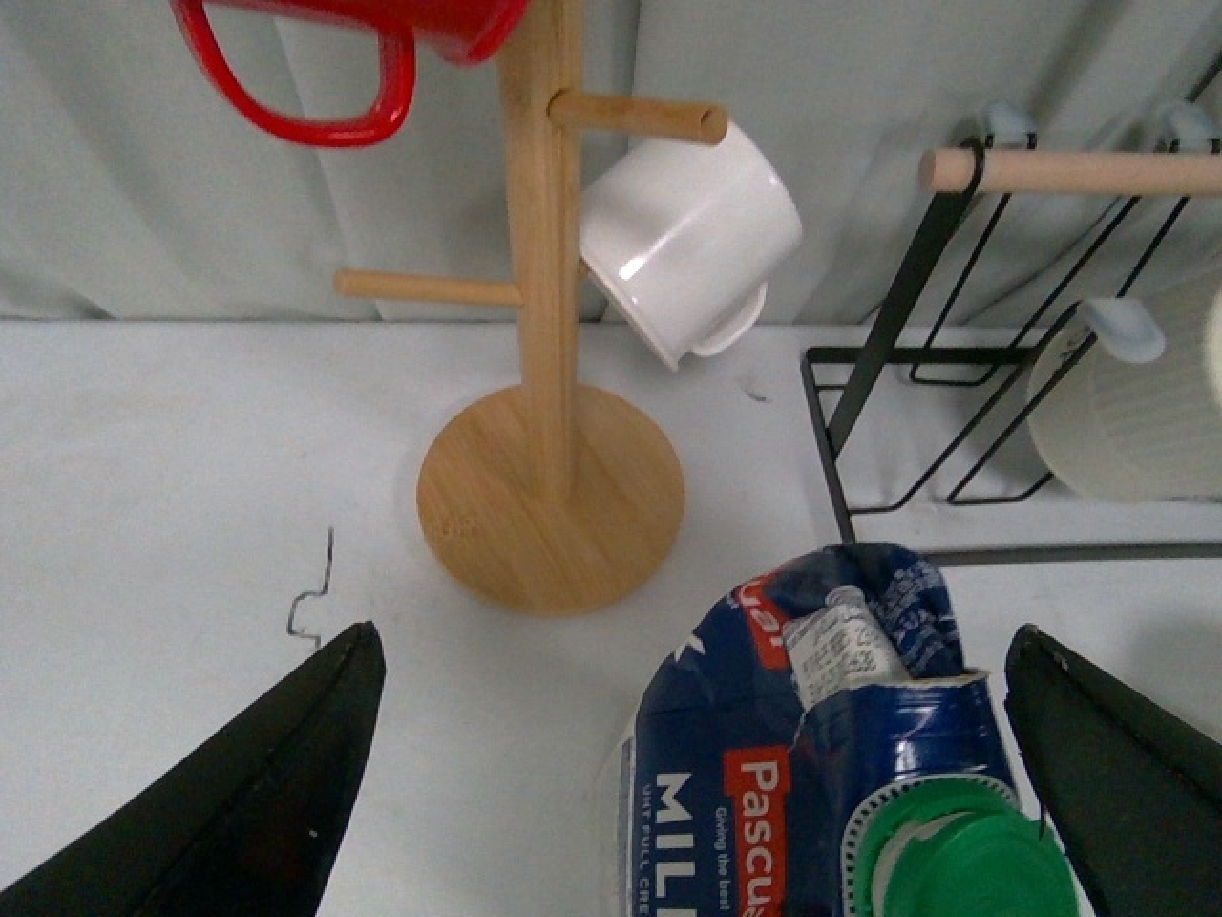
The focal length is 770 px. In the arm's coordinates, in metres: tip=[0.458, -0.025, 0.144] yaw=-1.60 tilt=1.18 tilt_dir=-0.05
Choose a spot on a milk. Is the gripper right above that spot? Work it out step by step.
Milk: pixel (820, 763)
Spot straight below the gripper: (610, 832)
Offset right in the picture ≈ 0.028 m
Offset up in the picture ≈ -0.007 m, ignoring height (the point only appears above the landing spot because of the viewpoint)
Picture right, in the arm's axes = (cos(yaw), sin(yaw)) = (cos(-1.60), sin(-1.60)) = (-0.029, -1.000)
Picture up, in the arm's axes = (-sin(yaw), cos(yaw)) = (1.000, -0.029)
Move = offset right × picture right + offset up × picture up = 0.028 × (-0.029, -1.000) + (-0.007) × (1.000, -0.029) = (-0.008, -0.028) m
New position = tip + move = (0.458, -0.025) + (-0.008, -0.028) = (0.450, -0.053) m
Length of the move = √((-0.008)² + (-0.028)²) = 0.029 m
Lined up (within 0.02 m)? 0.029 ≥ 0.02, so no
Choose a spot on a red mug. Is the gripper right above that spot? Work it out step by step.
Red mug: pixel (398, 77)
Spot straight below the gripper: (610, 832)
Offset right in the picture ≈ -0.056 m
Offset up in the picture ≈ 0.117 m
Picture right, in the arm's axes = (cos(yaw), sin(yaw)) = (cos(-1.60), sin(-1.60)) = (-0.029, -1.000)
Picture up, in the arm's axes = (-sin(yaw), cos(yaw)) = (1.000, -0.029)
Move = offset right × picture right + offset up × picture up = -0.056 × (-0.029, -1.000) + 0.117 × (1.000, -0.029) = (0.119, 0.053) m
New position = tip + move = (0.458, -0.025) + (0.119, 0.053) = (0.577, 0.028) m
Length of the move = √(0.119² + 0.053²) = 0.130 m
Lined up (within 0.02 m)? 0.130 ≥ 0.02, so no
